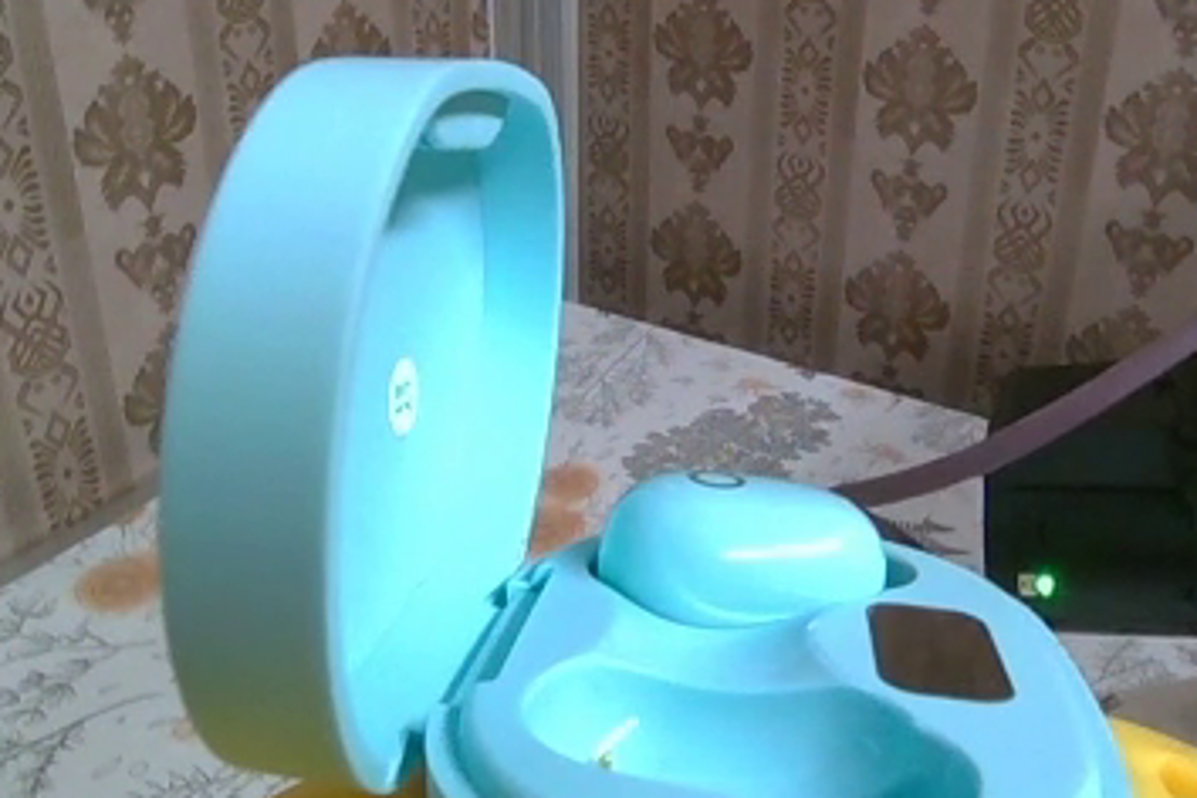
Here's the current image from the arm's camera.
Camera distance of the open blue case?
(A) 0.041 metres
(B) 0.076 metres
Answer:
B
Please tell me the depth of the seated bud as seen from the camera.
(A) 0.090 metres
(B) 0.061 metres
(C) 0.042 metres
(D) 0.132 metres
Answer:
A
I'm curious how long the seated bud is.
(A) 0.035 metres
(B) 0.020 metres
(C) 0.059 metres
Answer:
B
